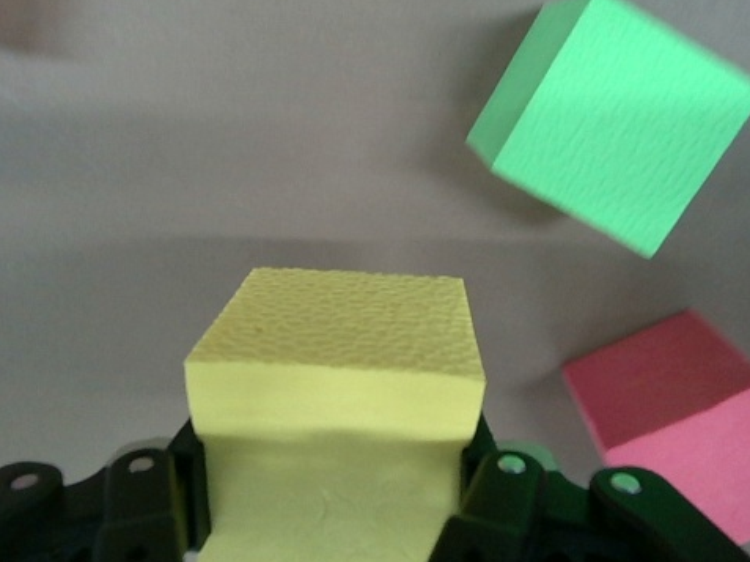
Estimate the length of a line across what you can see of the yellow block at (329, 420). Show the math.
Real span ≈ 5.9 cm
Edge pixels: (194, 420), (477, 420)
Apparent span = 477 - 194 = 283 px
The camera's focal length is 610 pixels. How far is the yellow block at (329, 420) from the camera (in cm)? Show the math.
Distance = focal length * real span / apparent span = 610 * 5.9 / 283 = 12.7 cm
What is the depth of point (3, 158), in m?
0.248
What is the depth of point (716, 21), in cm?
23.2
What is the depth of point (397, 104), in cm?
24.1
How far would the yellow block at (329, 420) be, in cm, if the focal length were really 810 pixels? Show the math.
Distance = focal length * real span / apparent span = 810 * 5.9 / 283 = 16.9 cm
